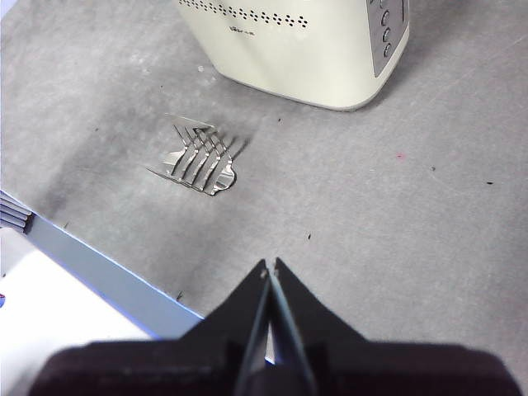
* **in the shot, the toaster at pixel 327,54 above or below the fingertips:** above
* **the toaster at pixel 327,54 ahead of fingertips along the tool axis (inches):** 11.0
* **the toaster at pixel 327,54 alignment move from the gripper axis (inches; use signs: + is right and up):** (2.1, 2.8)
